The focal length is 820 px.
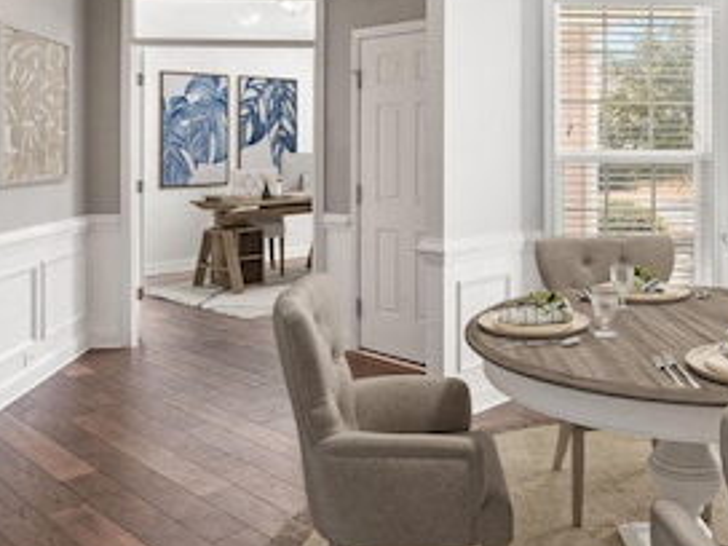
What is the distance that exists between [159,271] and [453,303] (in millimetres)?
5100

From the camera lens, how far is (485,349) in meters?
2.24

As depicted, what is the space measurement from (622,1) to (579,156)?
0.87 metres

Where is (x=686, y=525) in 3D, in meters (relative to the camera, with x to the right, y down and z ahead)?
(0.61, 0.47, 1.55)

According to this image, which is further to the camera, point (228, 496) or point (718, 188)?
point (718, 188)

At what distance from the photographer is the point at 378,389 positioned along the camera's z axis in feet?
8.09

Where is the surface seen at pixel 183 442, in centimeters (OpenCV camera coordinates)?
(-78, 73, 390)

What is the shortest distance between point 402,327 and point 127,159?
6.98 feet

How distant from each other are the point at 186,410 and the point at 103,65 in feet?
8.03

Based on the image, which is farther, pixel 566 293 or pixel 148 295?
pixel 148 295

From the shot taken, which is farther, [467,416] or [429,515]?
[467,416]

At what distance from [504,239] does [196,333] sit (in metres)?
2.67

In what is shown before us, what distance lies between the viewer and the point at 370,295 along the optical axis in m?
5.30

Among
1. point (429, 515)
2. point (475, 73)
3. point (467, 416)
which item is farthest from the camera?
point (475, 73)

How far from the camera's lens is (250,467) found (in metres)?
3.59

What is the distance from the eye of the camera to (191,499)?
10.8 feet

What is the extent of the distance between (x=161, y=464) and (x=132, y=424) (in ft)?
1.94

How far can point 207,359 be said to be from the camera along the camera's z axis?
534 centimetres

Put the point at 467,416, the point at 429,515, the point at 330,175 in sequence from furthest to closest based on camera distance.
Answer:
the point at 330,175 > the point at 467,416 > the point at 429,515

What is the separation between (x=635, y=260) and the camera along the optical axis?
330cm

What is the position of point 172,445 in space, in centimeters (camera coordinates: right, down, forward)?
(-82, 74, 388)

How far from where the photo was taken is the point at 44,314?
4.91 meters

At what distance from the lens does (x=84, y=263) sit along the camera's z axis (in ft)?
18.3
